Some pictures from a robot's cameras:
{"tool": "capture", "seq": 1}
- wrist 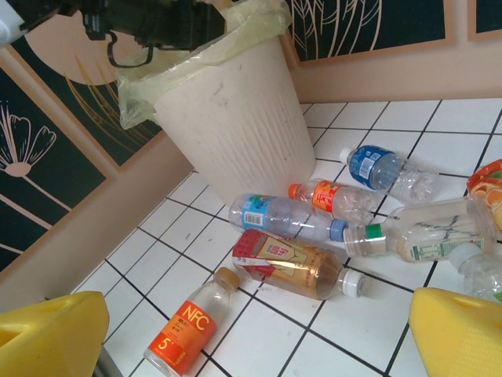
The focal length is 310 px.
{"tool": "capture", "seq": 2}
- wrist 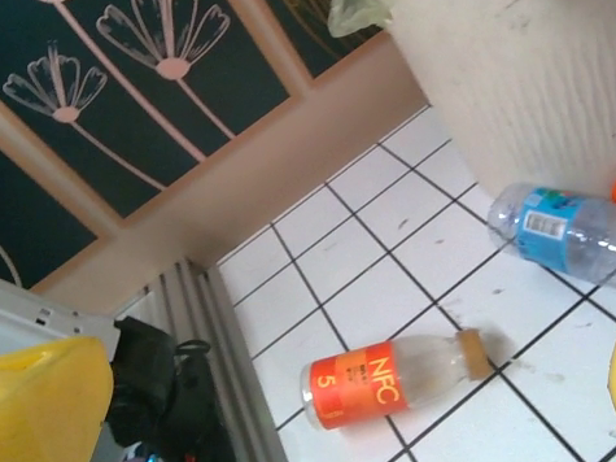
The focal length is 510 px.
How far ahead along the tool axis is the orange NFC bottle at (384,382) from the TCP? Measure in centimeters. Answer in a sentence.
Projected onto the approach axis, the distance from the fingertips to the orange NFC bottle at (384,382) comes to 22.7cm.
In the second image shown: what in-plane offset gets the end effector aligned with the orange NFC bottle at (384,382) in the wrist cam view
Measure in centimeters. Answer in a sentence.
Lining the jaws up with the orange NFC bottle at (384,382) requires a translation of 2.7cm to the right and 26.4cm down.
